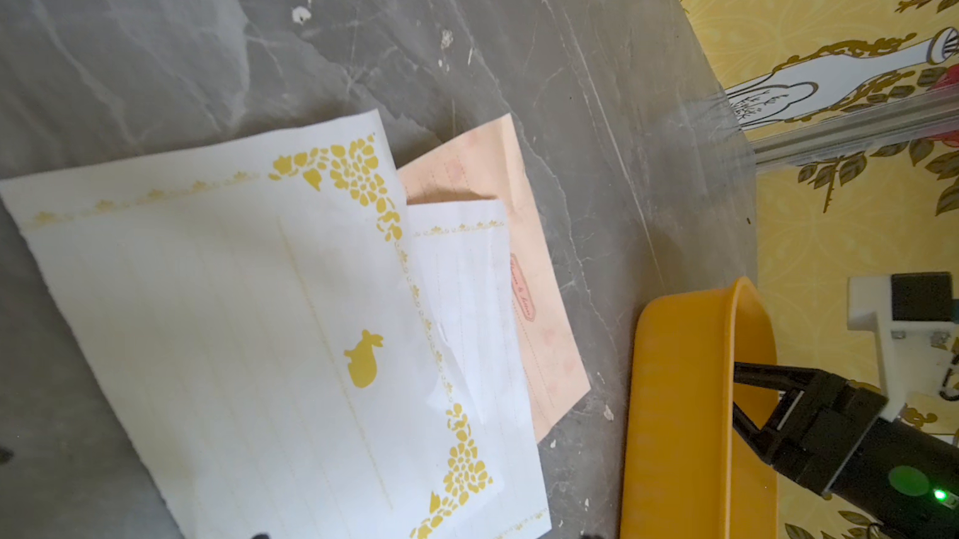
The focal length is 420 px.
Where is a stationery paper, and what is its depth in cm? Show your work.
Pixel: (230, 275)
Opposite edges: (133, 442), (425, 294)
Apparent span = sqrt((425 - 133)^2 + (442 - 294)^2) = 327 px
Actual span ≈ 9.6 cm
Depth = focal length * actual span / apparent span = 420 * 9.6 / 327 = 12.3 cm
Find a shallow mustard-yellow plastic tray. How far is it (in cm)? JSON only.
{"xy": [700, 490], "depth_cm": 24.2}
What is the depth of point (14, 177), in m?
0.093
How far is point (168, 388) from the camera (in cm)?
11.1
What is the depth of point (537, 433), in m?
0.211
